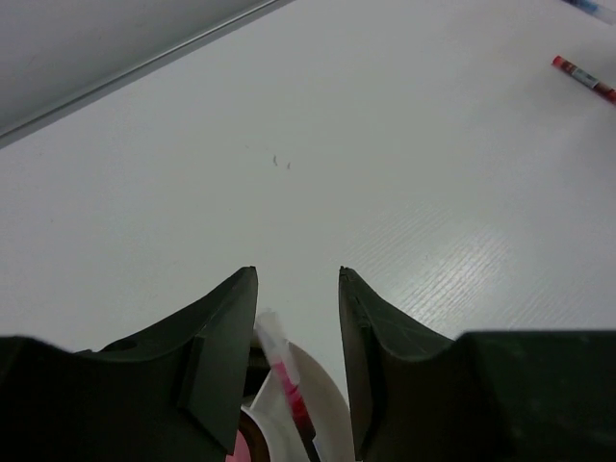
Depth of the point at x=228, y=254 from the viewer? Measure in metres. 0.352 metres
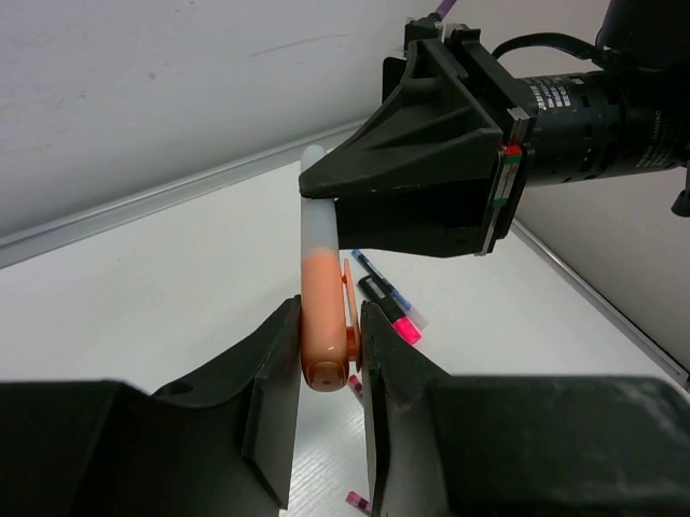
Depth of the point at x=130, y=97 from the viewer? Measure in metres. 0.483 metres
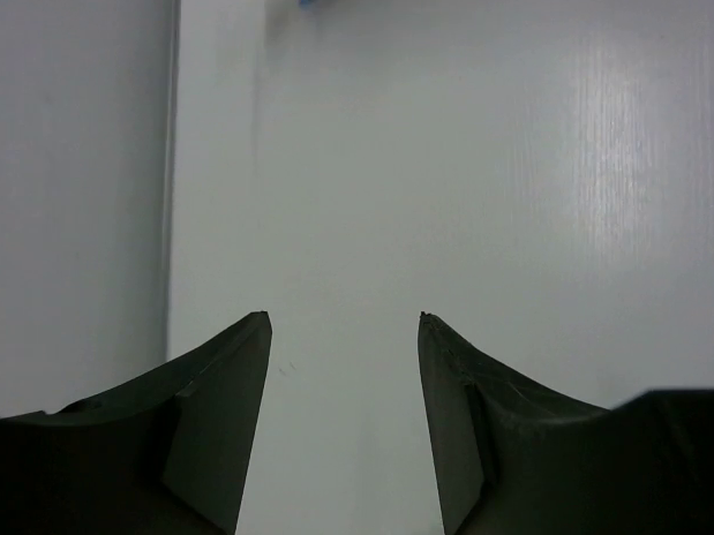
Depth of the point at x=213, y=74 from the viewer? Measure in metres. 0.610 metres
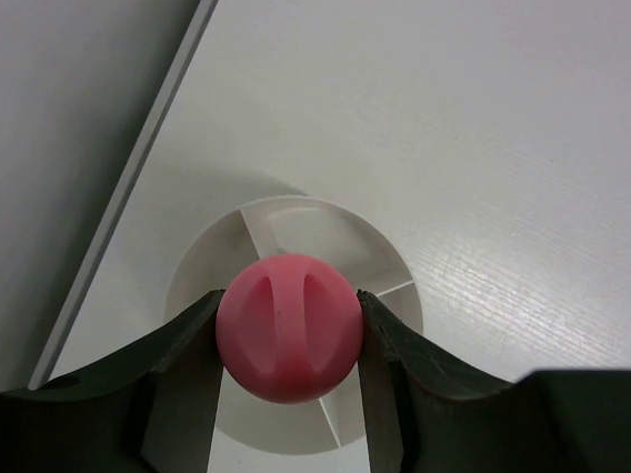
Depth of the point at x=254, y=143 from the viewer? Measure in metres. 0.335 metres
